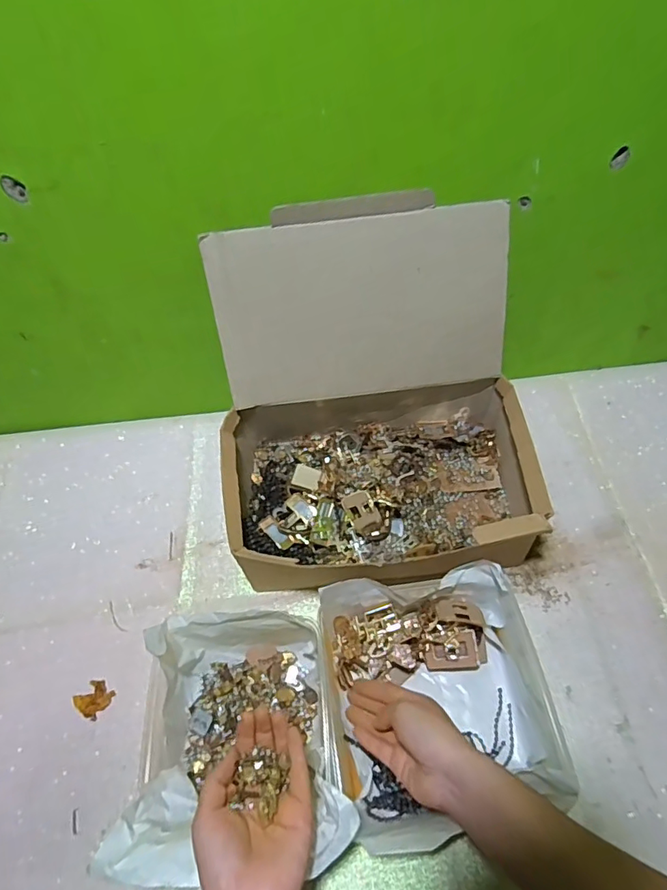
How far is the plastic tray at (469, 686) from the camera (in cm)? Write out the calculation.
Edge pixels: (365, 579), (434, 850)
Actual size: about 26.4 cm
Apparent size = sqrt((434 - 365)^2 + (850 - 579)^2) = 280 px
Focal length: about 500 px
Depth = focal length * actual size / apparent size = 500 * 26.4 / 280 = 47.1 cm
